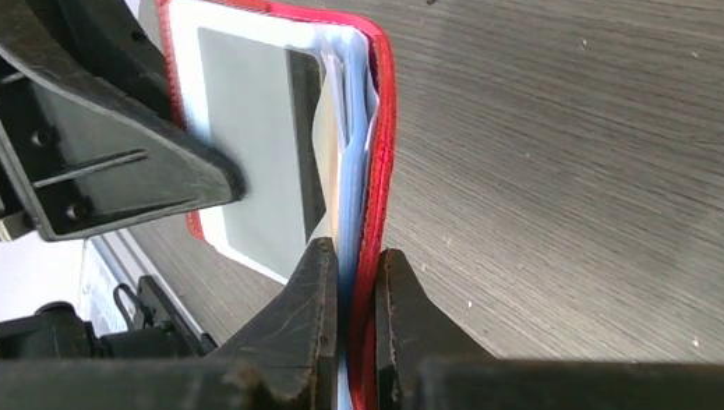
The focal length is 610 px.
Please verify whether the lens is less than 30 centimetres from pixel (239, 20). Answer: Yes
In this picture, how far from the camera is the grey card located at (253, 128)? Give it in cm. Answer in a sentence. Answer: In this image, the depth of the grey card located at (253, 128) is roughly 19.1 centimetres.
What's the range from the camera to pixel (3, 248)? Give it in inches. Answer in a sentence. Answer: Pixel (3, 248) lies at roughly 28.5 inches from the camera.
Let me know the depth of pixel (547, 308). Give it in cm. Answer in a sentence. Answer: Looking through the camera, pixel (547, 308) is about 26.0 centimetres away.
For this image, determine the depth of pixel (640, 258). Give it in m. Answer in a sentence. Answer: The camera is separated from pixel (640, 258) by 0.227 metres.
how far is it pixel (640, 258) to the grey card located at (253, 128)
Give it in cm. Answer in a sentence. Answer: Measured point to point, pixel (640, 258) and the grey card located at (253, 128) are 15.2 centimetres apart.
